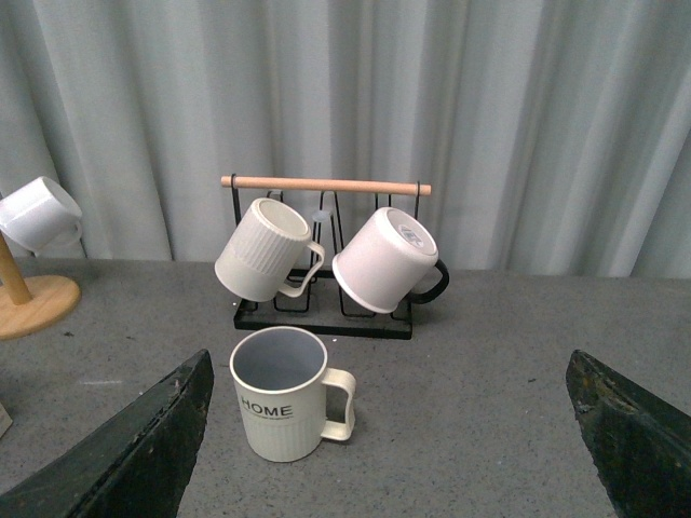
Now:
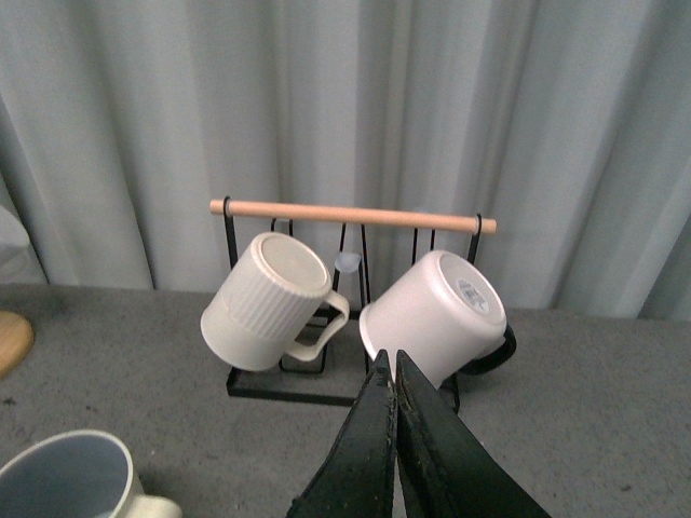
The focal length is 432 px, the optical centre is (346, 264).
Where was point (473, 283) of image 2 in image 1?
[413, 229]
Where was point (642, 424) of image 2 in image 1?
[553, 342]
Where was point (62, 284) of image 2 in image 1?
[98, 258]
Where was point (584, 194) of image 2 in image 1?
[511, 172]
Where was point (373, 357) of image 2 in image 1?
[344, 288]
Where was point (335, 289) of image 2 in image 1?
[314, 240]
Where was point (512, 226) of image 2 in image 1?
[461, 201]
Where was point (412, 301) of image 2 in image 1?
[367, 240]
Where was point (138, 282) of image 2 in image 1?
[160, 255]
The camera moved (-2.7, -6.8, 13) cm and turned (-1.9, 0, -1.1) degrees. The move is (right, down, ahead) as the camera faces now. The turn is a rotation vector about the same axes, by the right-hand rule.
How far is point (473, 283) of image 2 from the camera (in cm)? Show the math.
In image 1: (413, 229)
Lens distortion: small
With the camera's turn undone = (413, 229) rotated by (1.9, 0, 1.1) degrees = (414, 216)
Parallax in y = 216 - 283 = -67 px
Pixels from centre = 216 - 264 = -48 px
Depth = (focal length * move down - pixels from centre * move ahead) / parallax = (432 * (-6.8) - (-48) * 13) / (-67) = (-2937.6 - (-624)) / (-67) = -2313.6 / (-67) = 34.5 cm
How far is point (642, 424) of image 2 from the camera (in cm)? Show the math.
In image 1: (553, 342)
Lens distortion: small
With the camera's turn undone = (553, 342) rotated by (1.9, 0, 1.1) degrees = (550, 331)
Parallax in y = 331 - 424 = -93 px
Pixels from centre = 331 - 264 = 67 px
Depth = (focal length * move down - pixels from centre * move ahead) / parallax = (432 * (-6.8) - 67 * 13) / (-93) = (-2937.6 - 871) / (-93) = -3808.6 / (-93) = 41.0 cm
